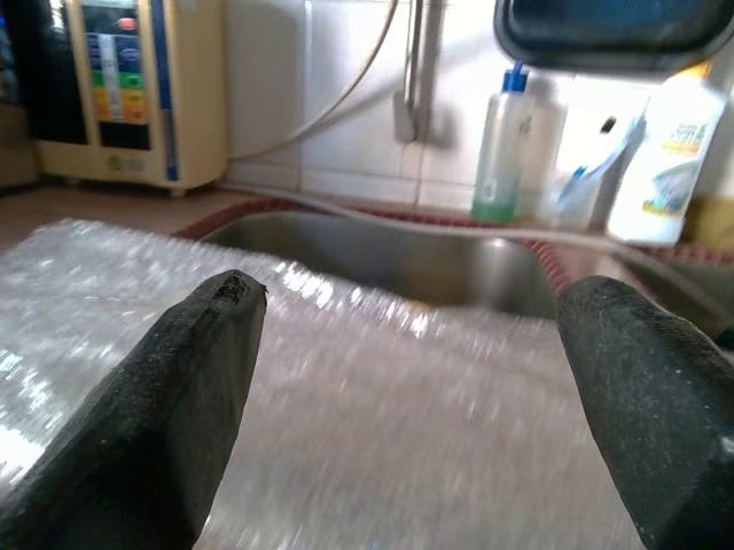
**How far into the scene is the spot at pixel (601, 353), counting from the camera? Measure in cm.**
8.4cm

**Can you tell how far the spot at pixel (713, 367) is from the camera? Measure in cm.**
6.5cm

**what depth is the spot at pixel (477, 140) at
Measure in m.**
0.686m

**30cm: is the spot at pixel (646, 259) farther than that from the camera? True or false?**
true

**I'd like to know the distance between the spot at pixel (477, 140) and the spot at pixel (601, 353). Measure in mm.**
651mm

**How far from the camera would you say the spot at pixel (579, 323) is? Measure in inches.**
3.7in

